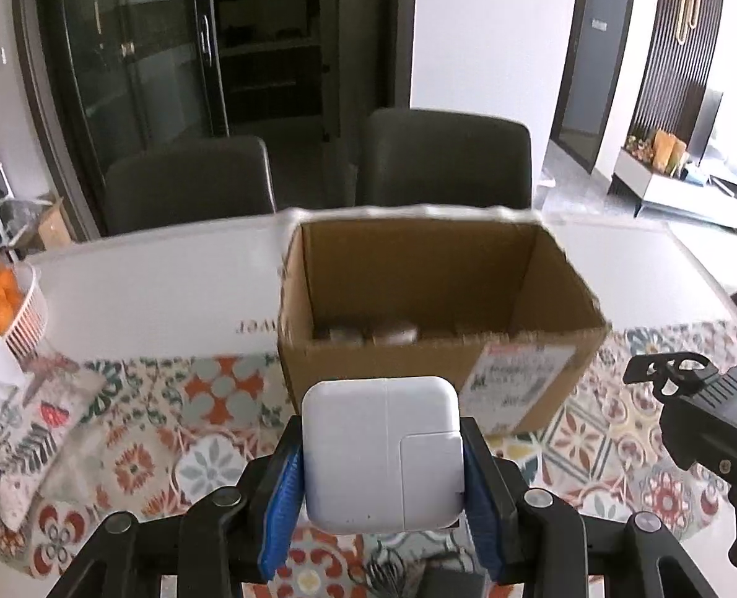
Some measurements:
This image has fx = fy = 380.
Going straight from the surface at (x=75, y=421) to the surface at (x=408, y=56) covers 1365mm.
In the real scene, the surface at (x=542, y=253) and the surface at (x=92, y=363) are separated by 552mm, point to point.
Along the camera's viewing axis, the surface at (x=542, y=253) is 339mm out.
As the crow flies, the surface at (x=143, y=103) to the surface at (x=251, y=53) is 1801mm.
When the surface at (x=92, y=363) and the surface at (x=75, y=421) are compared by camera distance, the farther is the surface at (x=92, y=363).
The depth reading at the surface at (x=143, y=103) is 1237mm.
